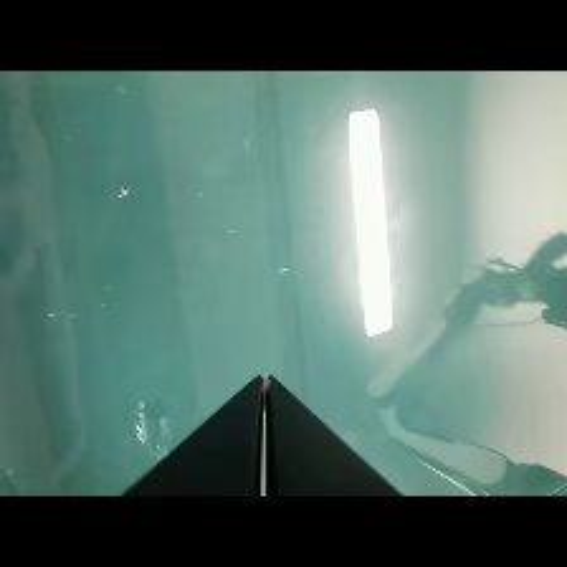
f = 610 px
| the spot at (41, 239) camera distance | 0.379 m |
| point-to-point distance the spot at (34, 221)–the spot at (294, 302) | 0.203 m |
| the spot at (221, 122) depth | 0.428 m |
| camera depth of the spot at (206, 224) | 0.434 m |
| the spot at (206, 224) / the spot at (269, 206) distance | 0.053 m |
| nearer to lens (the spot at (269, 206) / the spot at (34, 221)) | the spot at (34, 221) |
